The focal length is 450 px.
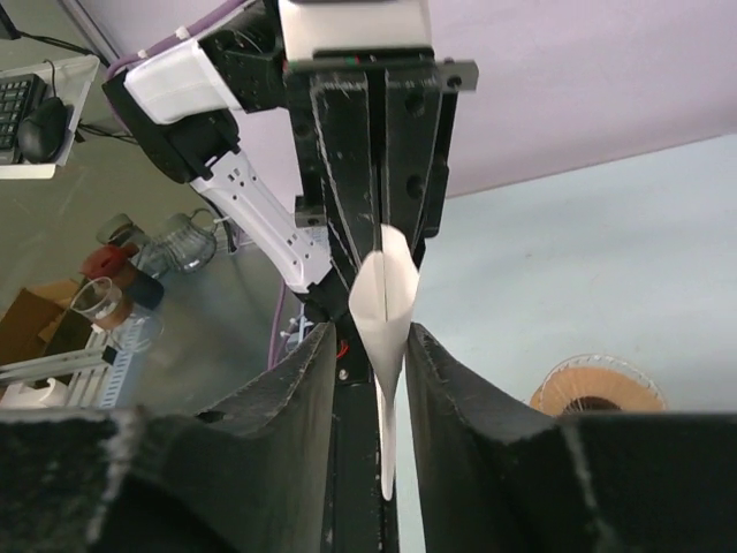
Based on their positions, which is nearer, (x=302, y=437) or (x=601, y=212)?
(x=302, y=437)

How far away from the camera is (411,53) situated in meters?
0.182

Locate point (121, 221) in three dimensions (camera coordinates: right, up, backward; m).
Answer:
(-0.508, 0.115, -0.900)

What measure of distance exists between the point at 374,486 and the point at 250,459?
1.864 ft

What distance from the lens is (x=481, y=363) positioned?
0.625 m

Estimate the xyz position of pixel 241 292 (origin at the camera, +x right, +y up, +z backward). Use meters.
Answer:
(-0.251, -0.025, -0.856)

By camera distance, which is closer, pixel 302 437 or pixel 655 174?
pixel 302 437

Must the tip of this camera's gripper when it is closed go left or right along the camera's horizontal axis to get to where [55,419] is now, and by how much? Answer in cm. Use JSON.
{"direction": "left", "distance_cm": 2.3}

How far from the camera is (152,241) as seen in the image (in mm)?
924

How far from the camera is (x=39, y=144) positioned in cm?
63.1

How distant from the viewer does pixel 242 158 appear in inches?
20.80

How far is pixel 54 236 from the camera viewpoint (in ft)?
5.467

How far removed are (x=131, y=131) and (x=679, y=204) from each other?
760 mm

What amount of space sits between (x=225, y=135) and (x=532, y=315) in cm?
47.2

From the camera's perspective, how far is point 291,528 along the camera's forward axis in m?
0.072

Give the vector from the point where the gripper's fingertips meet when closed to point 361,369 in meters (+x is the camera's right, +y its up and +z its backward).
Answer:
(-0.017, -0.116, -0.516)

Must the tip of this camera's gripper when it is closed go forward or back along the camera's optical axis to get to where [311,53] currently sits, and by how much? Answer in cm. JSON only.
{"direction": "forward", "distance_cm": 2.9}

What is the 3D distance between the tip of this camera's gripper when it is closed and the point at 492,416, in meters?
0.080

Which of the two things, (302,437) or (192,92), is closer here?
(302,437)

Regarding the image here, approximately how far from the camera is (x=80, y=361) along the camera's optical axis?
0.835m

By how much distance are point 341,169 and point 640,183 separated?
0.727 meters

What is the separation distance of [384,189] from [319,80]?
5.0 cm

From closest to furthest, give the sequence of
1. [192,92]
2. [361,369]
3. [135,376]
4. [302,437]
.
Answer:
[302,437], [192,92], [361,369], [135,376]

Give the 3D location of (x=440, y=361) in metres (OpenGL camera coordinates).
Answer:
(0.016, -0.019, -0.105)

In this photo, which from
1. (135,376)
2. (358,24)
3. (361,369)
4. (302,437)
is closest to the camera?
(302,437)

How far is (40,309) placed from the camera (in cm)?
126.7

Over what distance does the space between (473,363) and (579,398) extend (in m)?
0.214
